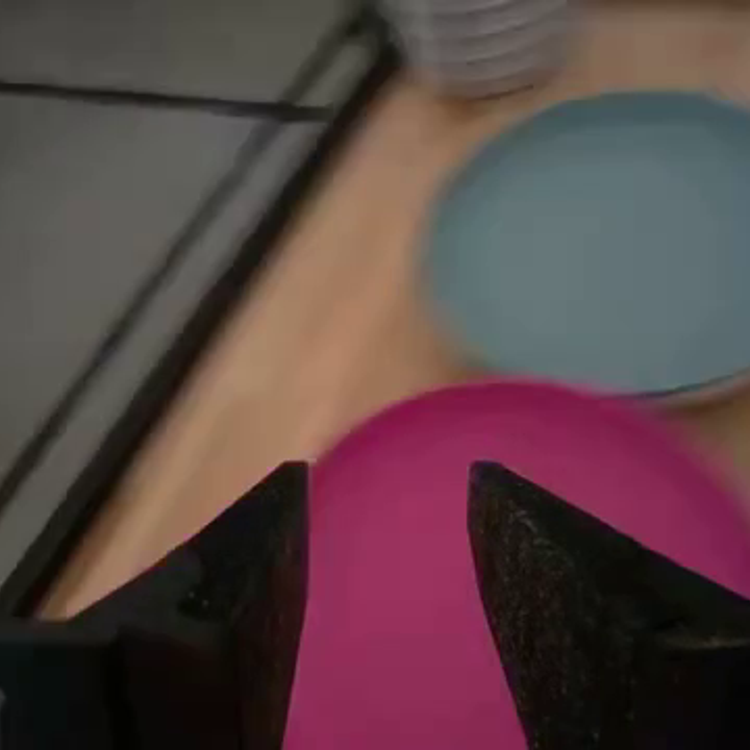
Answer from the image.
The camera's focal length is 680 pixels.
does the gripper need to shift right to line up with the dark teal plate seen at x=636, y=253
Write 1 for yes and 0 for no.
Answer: 1
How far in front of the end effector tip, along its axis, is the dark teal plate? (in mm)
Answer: 265
